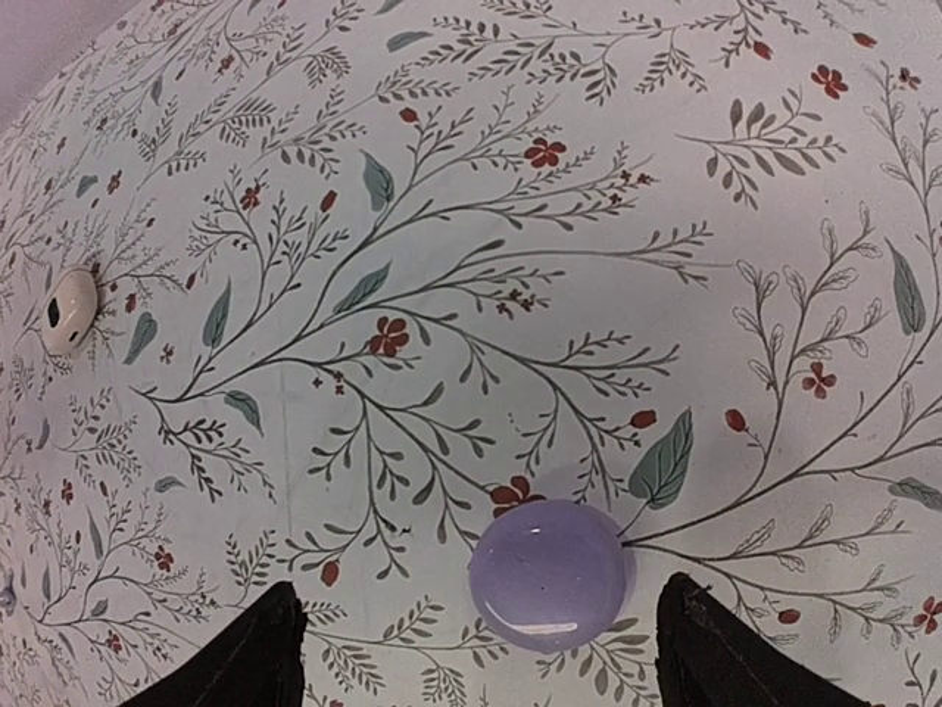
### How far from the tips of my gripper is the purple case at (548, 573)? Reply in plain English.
Close to 52 mm.

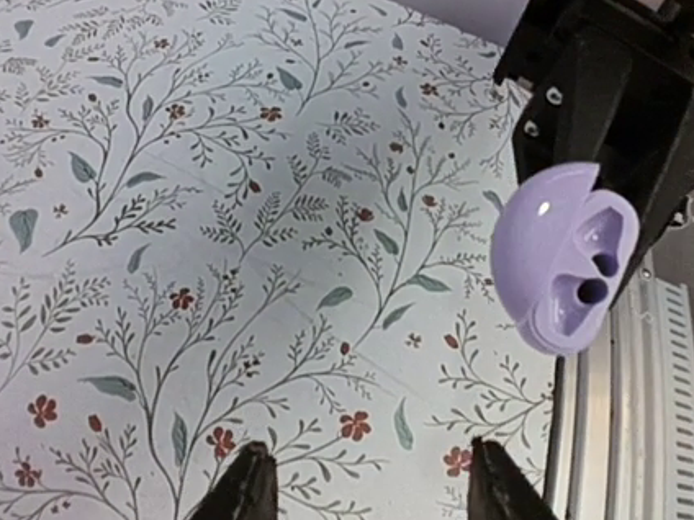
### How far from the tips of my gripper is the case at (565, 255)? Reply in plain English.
Close to 77 mm.

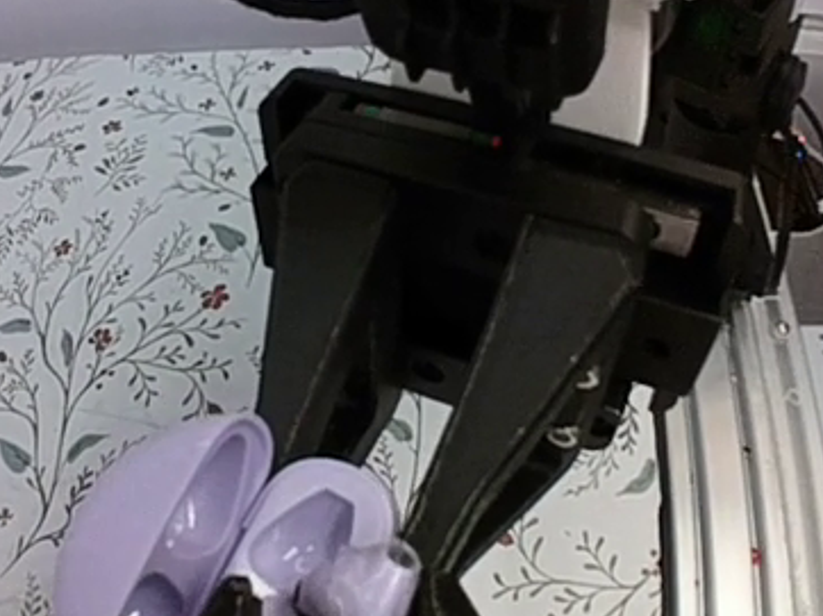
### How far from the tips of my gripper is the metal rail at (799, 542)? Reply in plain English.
Close to 330 mm.

